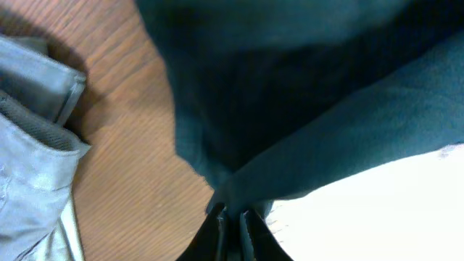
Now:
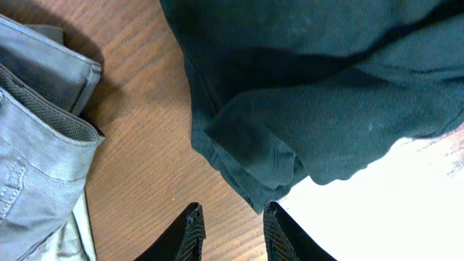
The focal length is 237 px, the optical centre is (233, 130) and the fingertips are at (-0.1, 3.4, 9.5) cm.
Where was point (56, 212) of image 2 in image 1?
[40, 222]
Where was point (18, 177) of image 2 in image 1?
[2, 188]
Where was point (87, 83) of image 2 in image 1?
[71, 93]
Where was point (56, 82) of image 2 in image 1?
[39, 93]
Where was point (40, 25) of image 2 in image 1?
[24, 37]
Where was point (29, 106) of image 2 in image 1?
[11, 118]
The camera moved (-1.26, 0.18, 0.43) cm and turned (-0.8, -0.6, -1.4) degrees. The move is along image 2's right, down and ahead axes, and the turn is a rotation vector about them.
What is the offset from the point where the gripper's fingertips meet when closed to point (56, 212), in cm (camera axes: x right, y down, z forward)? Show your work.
In image 1: (40, 222)
Lens distortion: small
Corrected for the turn = (40, 222) rotated by (0.8, 0.6, 1.4) degrees = (43, 213)
Shift in x = 43 - 56 = -13 px
Pixels from centre = 43 - 233 = -190 px
Depth = (focal length * move right - pixels from centre * move ahead) / shift = (237 * (-1.26) - (-190) * 0.43) / (-13) = (-298.62 - (-81.7)) / (-13) = -216.92 / (-13) = 16.7 cm
Right of the camera ~ -12.7 cm
Down from the camera ~ 5.9 cm
Offset = (right, down, depth) - fingertips = (-12.7, 5.9, 16.7) - (-0.1, 3.4, 9.5) = (-12.6, 2.5, 7.2) cm
Between the fingers? no
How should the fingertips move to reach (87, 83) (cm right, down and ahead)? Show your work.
In image 1: (71, 93)
Lens distortion: small
Corrected for the turn = (71, 93) rotated by (0.8, 0.6, 1.4) degrees = (75, 86)
Shift in x = 75 - 87 = -12 px
Pixels from centre = 75 - 233 = -158 px
Depth = (focal length * move right - pixels from centre * move ahead) / shift = (237 * (-1.26) - (-158) * 0.43) / (-12) = (-298.62 - (-67.94)) / (-12) = -230.68 / (-12) = 19.2 cm
Right of the camera ~ -12.0 cm
Down from the camera ~ -3.9 cm
Offset = (right, down, depth) - fingertips = (-12.0, -3.9, 19.2) - (-0.1, 3.4, 9.5) = (-11.9, -7.3, 9.7) cm
Between the fingers? no
